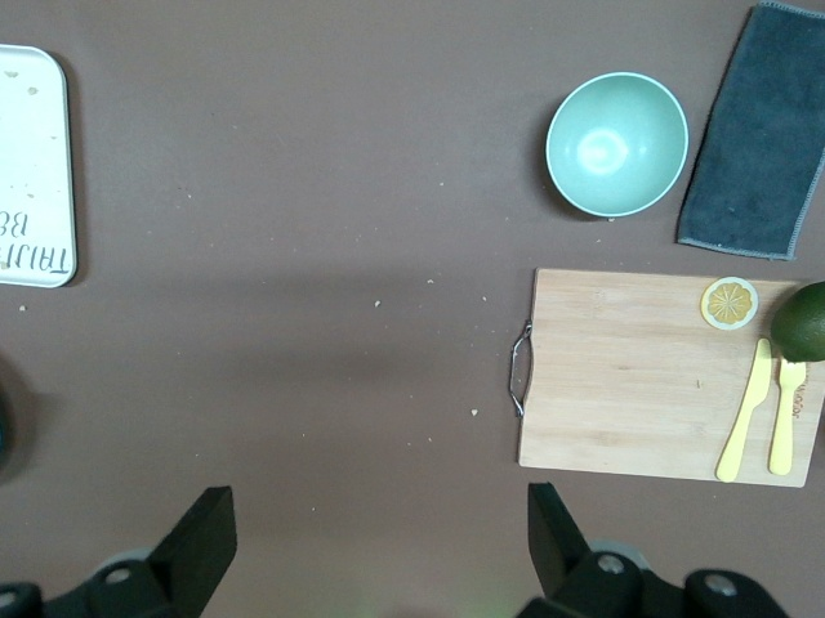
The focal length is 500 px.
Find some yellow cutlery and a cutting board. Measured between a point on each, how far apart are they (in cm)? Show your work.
Yellow cutlery: pixel (728, 464), depth ≈ 56.3 cm
Cutting board: pixel (637, 389), depth ≈ 55.6 cm
Gap in the image plane ≈ 13.9 cm
Depth gap = 56.3 − 55.6 = 0.7 cm
Total distance = √(gap in the image plane² + depth gap²) = √(13.9² + 0.7²) = 13.9 cm
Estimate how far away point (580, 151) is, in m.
0.511
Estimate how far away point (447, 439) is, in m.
0.596
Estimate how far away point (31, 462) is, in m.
0.649
